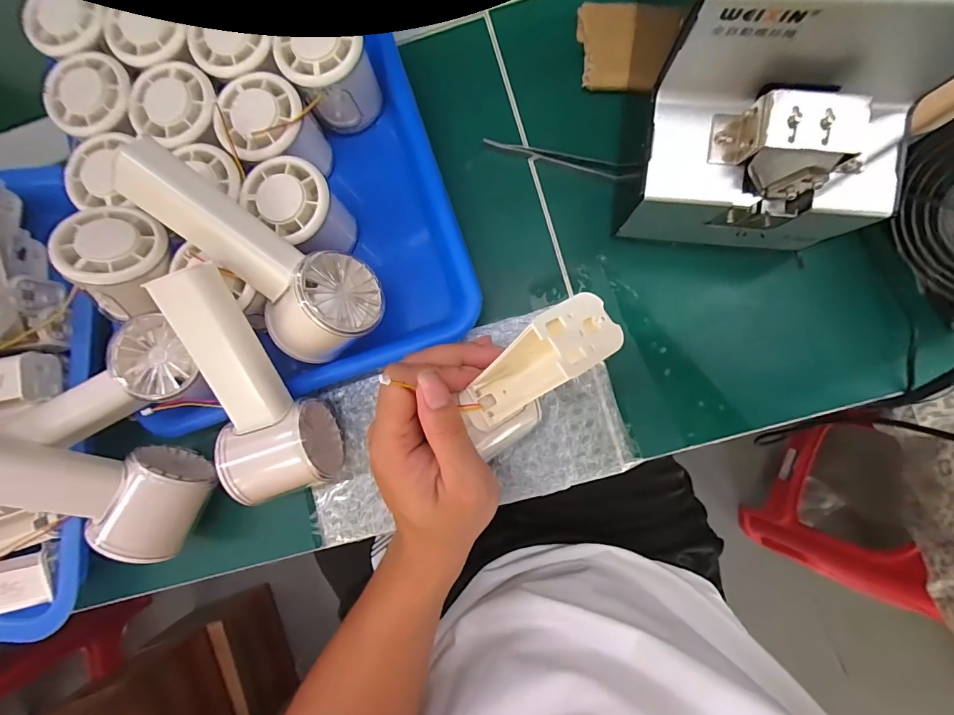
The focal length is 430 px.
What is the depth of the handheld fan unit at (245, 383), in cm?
26.5
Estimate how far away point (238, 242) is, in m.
0.229
